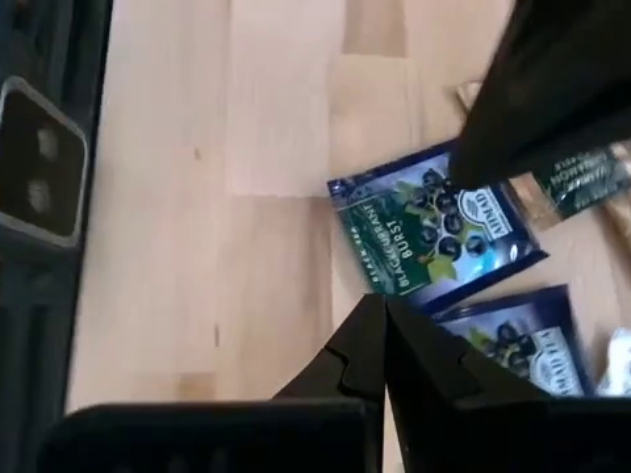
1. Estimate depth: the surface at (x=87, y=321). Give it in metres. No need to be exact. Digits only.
0.16
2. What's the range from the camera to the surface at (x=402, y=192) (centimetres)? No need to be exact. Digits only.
18
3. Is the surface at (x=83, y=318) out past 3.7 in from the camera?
yes
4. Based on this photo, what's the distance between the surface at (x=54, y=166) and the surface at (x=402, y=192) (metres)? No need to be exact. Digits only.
0.12
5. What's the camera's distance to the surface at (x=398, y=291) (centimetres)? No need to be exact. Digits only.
17
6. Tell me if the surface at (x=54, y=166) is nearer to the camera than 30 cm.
yes
